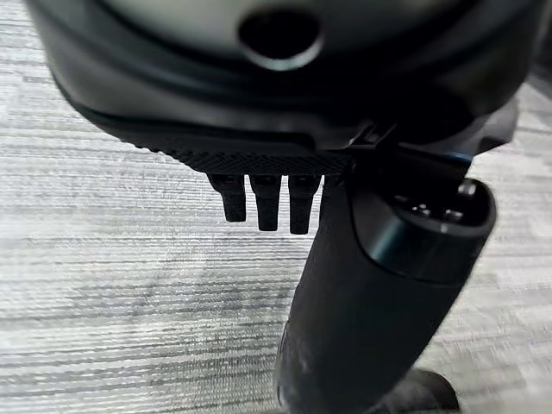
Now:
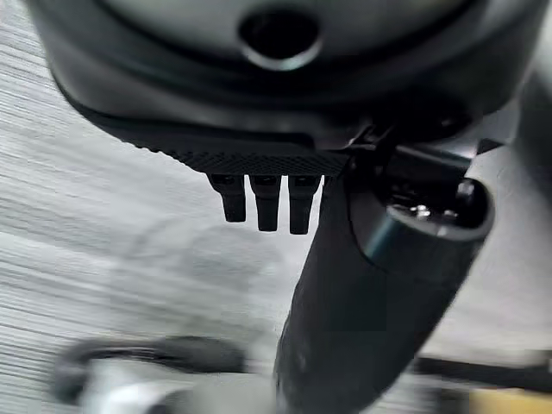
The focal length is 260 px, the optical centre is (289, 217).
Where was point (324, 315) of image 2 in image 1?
on the gripper
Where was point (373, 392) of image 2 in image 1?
on the gripper
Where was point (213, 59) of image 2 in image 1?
on the gripper
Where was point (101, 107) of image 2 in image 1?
on the gripper
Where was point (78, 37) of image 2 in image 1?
on the gripper
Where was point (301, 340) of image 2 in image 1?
on the gripper
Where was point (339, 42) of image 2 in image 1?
on the gripper
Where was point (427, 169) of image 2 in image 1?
on the gripper
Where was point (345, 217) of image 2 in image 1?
on the gripper
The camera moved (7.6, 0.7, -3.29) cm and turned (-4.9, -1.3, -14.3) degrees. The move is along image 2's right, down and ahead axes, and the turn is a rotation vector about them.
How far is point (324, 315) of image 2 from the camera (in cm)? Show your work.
Same point in image 1: it moves with the camera, so can't triangulate
Depth: about 7.4 cm
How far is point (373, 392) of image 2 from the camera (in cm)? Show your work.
Same point in image 1: it moves with the camera, so can't triangulate
Depth: about 8.0 cm
